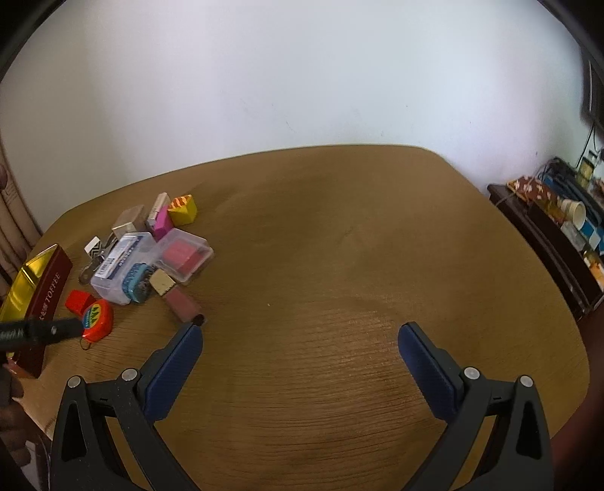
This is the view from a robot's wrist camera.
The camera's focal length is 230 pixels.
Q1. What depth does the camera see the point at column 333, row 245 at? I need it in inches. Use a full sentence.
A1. Looking through the camera, the point at column 333, row 245 is about 9.3in away.

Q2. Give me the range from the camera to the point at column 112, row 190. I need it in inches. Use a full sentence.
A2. In camera coordinates, the point at column 112, row 190 has a depth of 18.9in.

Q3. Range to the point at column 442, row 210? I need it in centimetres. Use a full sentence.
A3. The camera sees the point at column 442, row 210 at a depth of 26.7cm.

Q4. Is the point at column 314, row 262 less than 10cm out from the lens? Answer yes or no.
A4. No

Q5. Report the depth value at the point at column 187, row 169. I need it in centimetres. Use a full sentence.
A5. The point at column 187, row 169 lies at roughly 46.3cm from the camera.

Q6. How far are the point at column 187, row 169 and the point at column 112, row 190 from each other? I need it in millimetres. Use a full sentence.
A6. Measured point to point, the point at column 187, row 169 and the point at column 112, row 190 are 273mm apart.

